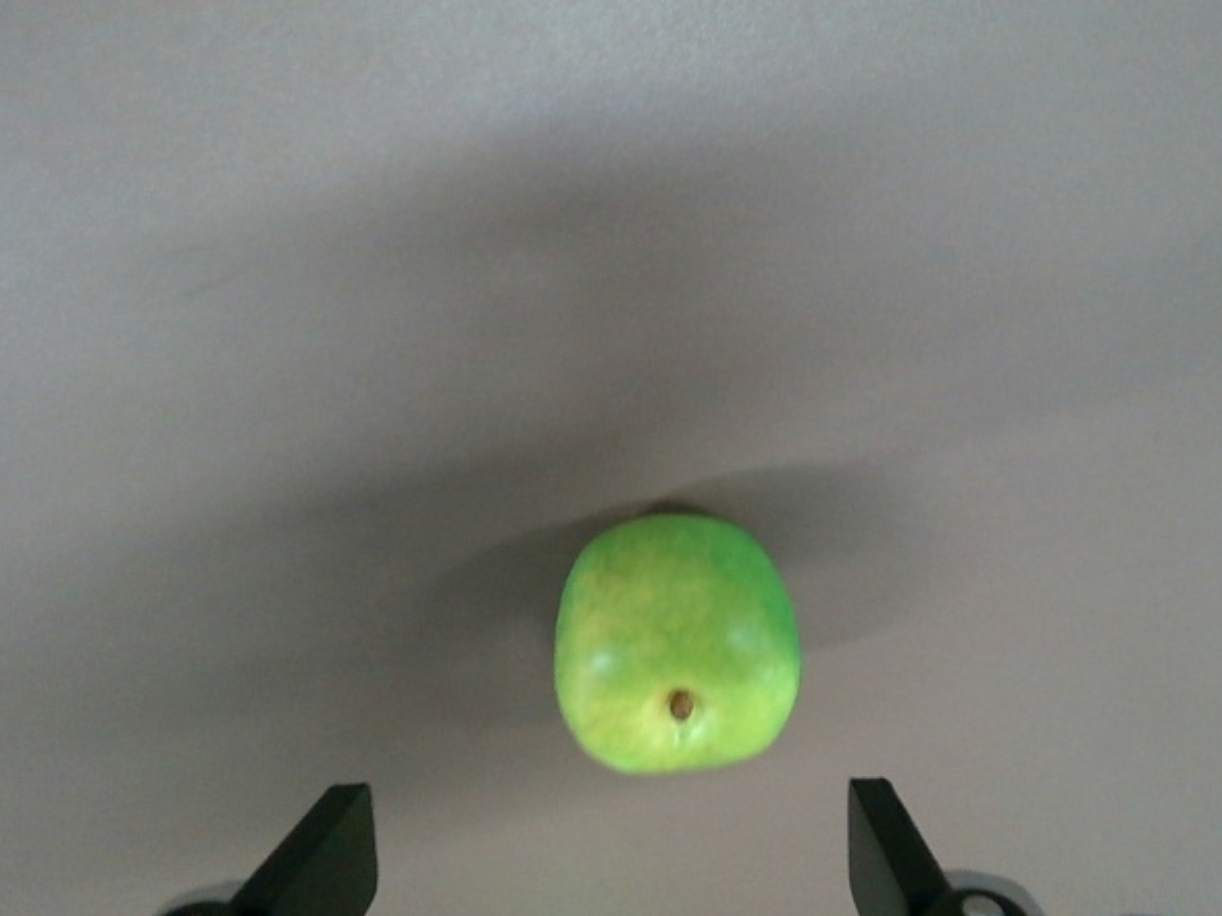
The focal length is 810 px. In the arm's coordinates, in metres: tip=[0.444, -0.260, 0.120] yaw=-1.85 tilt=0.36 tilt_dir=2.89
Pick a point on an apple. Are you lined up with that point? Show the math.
Apple: at (675, 646)
Where the gripper would land: (621, 561)
Offset right in the picture ≈ 0.016 m
Offset up in the picture ≈ -0.015 m
Picture right, in the arm's axes = (cos(yaw), sin(yaw)) = (cos(-1.85), sin(-1.85)) = (-0.276, -0.961)
Picture up, in the arm's axes = (-sin(yaw), cos(yaw)) = (0.961, -0.276)
Move = offset right * picture right + offset up * picture up = 0.016 * (-0.276, -0.961) + (-0.015) * (0.961, -0.276) = (-0.019, -0.011) m
Goal = tip + move = (0.444, -0.260) + (-0.019, -0.011) = (0.425, -0.271) m
Length of the move = sqrt((-0.019)^2 + (-0.011)^2) = 0.022 m
Lined up (within 0.02 m)? 0.022 >= 0.02, so no
